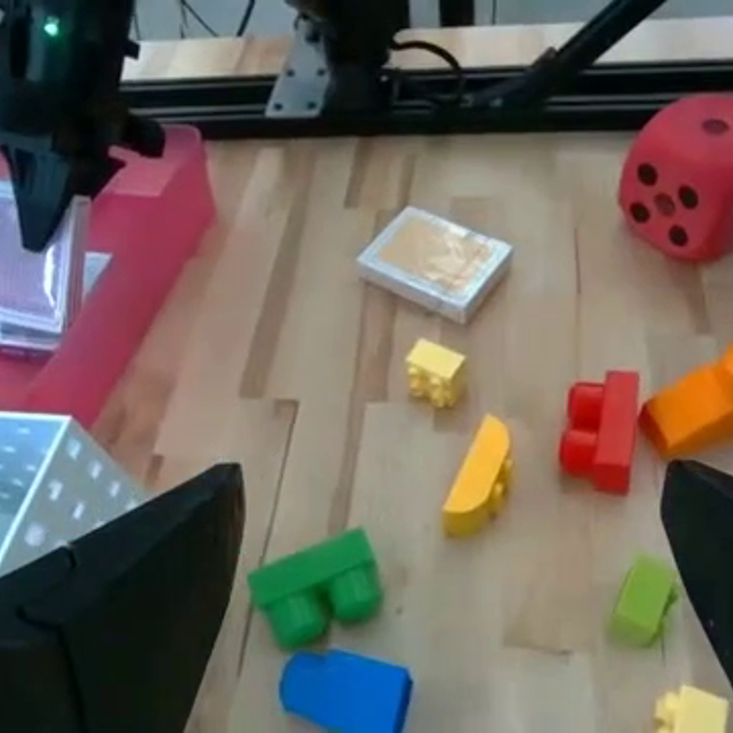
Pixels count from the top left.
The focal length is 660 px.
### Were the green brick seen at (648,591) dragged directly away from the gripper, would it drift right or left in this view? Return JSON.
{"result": "right"}

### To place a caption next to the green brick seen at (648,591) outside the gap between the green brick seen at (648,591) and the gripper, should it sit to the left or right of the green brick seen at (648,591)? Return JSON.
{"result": "right"}

